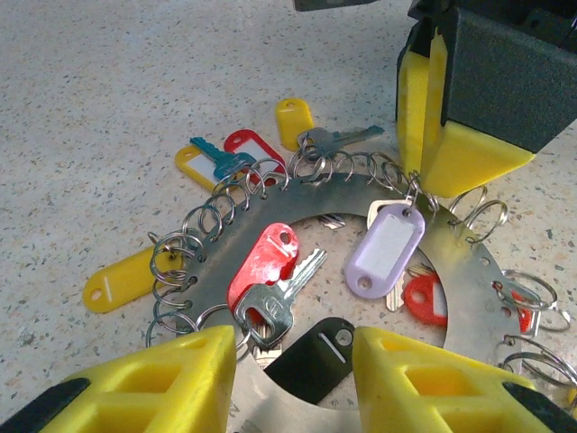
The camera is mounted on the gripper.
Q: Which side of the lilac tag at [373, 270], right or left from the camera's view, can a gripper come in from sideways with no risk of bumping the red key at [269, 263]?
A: Right.
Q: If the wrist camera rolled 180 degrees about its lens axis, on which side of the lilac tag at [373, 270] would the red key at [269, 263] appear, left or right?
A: Right.
